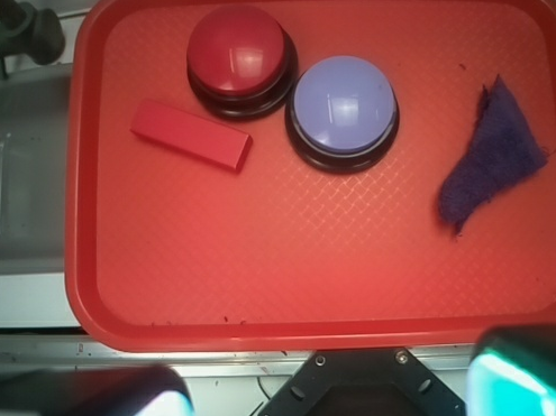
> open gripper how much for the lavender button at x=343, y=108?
About 77 mm across.
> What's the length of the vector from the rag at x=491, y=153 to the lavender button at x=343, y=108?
Roughly 119 mm.
